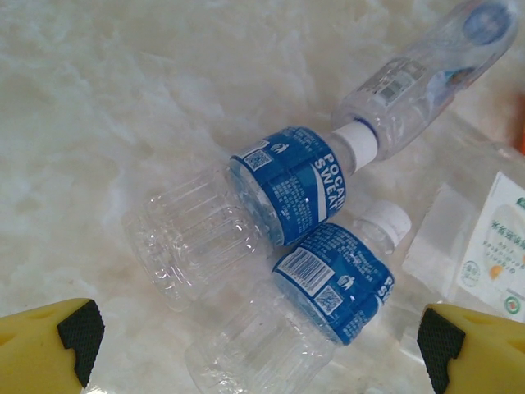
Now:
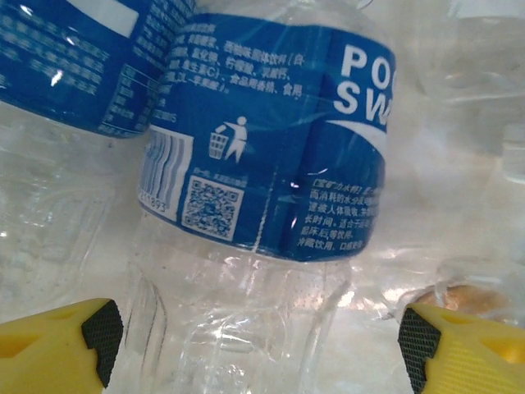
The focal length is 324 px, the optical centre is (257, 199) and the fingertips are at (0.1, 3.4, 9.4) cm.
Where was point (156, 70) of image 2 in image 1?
[325, 237]
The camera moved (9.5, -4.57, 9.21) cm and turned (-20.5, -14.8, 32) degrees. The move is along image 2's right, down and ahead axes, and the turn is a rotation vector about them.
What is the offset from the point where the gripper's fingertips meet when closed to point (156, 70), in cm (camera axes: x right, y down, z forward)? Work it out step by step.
In image 1: (325, 237)
Lens distortion: small
Corrected for the turn = (325, 237) rotated by (20.5, 14.8, -32) degrees = (398, 48)
Shift in x = 398 − 156 = 242 px
Pixels from centre = 398 − 257 = 141 px
Depth = (focal length × move right − pixels from centre × move ahead) ÷ shift = (324 × 9.5 − 141 × 9.21) ÷ 242 = (3078 − 1298.61) ÷ 242 = 1779.39 ÷ 242 = 7.4 cm
Right of the camera = (x − centre x) × depth ÷ focal length = (156 − 257) × 7.4 ÷ 324 = -2.3 cm
Down from the camera = (y − centre y) × depth ÷ focal length = (70 − 199) × 7.4 ÷ 324 = -2.9 cm
Offset = (right, down, depth) − fingertips = (-2.3, -2.9, 7.4) − (0.1, 3.4, 9.4) = (-2.4, -6.3, -2.0) cm
Between the fingers? no
